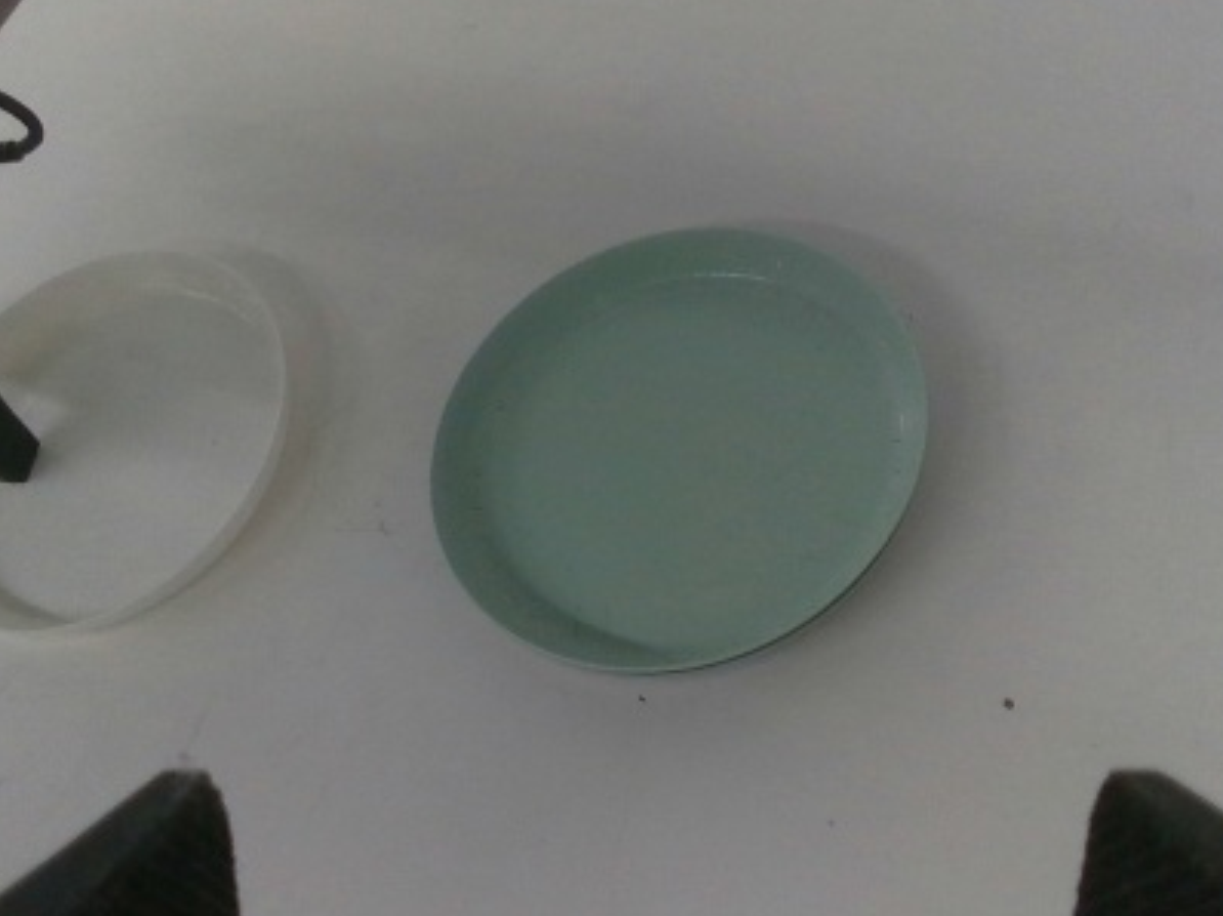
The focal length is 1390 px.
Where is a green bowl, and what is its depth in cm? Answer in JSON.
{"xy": [683, 444], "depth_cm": 52.5}
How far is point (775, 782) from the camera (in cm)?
46.4
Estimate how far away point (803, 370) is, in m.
0.525
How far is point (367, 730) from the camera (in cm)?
51.7
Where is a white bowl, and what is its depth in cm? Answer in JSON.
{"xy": [106, 447], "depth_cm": 61.6}
